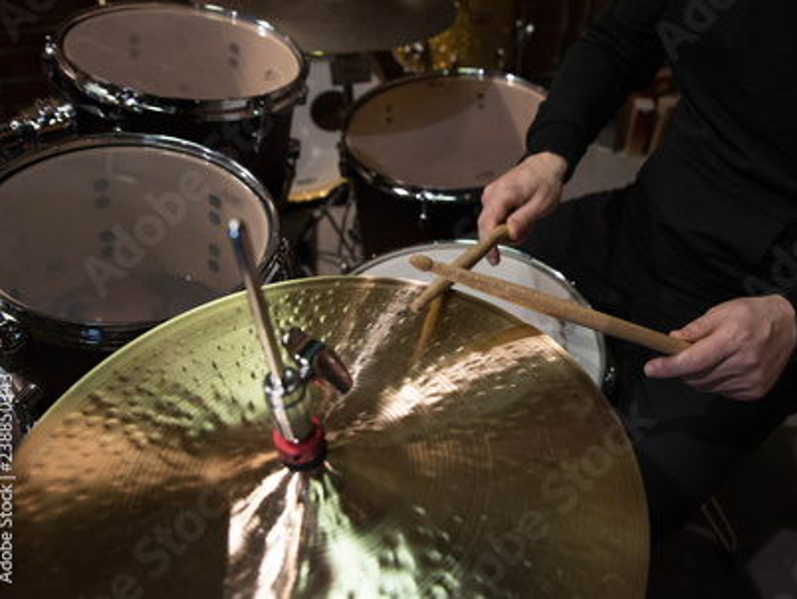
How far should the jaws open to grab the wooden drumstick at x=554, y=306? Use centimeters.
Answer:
Around 1.4 centimeters, I'd say.
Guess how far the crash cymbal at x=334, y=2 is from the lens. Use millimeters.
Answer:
1308 millimeters from the camera.
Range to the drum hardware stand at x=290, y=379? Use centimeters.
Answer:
52.2 centimeters, roughly.
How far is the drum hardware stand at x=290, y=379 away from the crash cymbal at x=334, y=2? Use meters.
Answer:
About 0.956 meters apart.
